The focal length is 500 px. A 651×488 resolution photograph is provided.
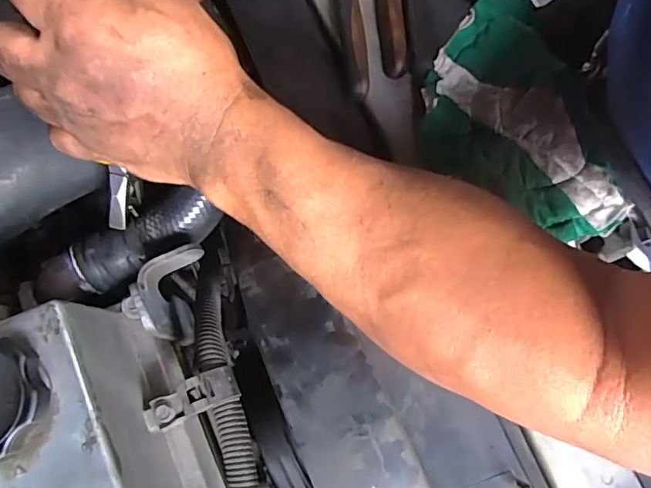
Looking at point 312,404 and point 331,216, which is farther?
point 312,404

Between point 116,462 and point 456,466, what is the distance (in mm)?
190

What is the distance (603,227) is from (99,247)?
352 millimetres

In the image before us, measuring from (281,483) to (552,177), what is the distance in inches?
15.74

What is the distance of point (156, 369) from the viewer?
1.127ft

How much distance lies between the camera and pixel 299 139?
240 mm

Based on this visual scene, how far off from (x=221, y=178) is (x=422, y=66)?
0.20 metres

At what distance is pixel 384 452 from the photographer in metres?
0.29

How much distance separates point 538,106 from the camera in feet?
1.14

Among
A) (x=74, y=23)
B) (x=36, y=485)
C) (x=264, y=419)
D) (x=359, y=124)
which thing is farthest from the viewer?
(x=264, y=419)

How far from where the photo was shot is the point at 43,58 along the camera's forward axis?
0.783 feet

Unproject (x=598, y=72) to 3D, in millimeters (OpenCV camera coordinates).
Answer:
(289, -178, 537)

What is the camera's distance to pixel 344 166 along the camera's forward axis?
24.1 centimetres

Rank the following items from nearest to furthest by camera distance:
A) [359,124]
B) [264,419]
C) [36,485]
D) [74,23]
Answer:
[74,23] < [36,485] < [359,124] < [264,419]

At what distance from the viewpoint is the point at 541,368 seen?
19.1 centimetres

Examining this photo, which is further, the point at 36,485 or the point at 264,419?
the point at 264,419

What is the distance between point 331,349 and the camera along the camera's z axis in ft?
1.03

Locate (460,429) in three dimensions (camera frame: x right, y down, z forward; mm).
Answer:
(79, 109, 278)

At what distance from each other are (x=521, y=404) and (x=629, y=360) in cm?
4.5

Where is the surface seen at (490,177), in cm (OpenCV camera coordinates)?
(11.7, -4.5, 35.2)

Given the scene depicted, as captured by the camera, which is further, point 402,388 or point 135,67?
point 402,388

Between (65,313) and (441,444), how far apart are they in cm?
22.8

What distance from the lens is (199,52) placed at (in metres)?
0.25
